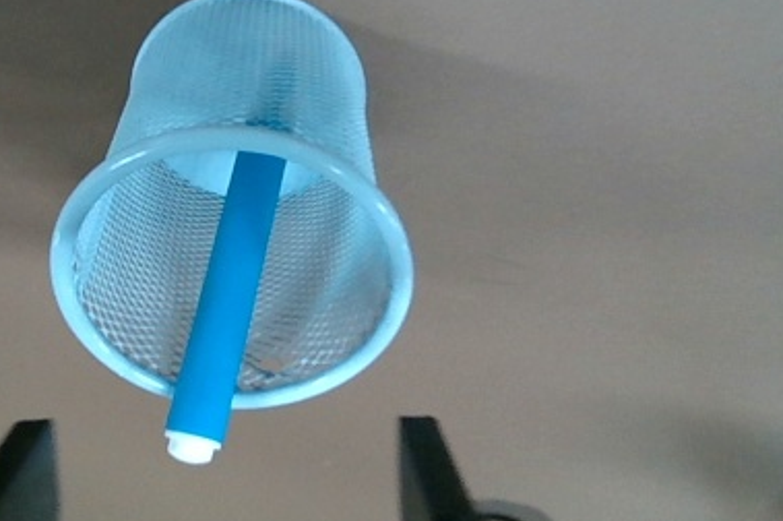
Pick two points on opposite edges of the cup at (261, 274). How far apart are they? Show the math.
Actual span ~ 12.0 cm
Endpoints: (137, 58), (329, 392)
Span in pixels = sqrt((329 - 137)**2 + (392 - 58)**2) = 385 px
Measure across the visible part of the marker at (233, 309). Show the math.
Actual span ~ 1.4 cm
Endpoints: (199, 302), (252, 314)
Span in pixels = sqrt((252 - 199)**2 + (314 - 302)**2) = 54 px
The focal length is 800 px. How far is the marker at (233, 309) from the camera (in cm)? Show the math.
Distance = focal length * actual span / span in pixels = 800 * 1.4 / 54 = 20.7 cm
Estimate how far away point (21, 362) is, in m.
0.35
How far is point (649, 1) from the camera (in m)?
0.26
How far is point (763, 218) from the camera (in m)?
0.30
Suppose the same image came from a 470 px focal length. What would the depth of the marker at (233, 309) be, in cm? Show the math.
Distance = focal length * actual span / span in pixels = 470 * 1.4 / 54 = 12.2 cm
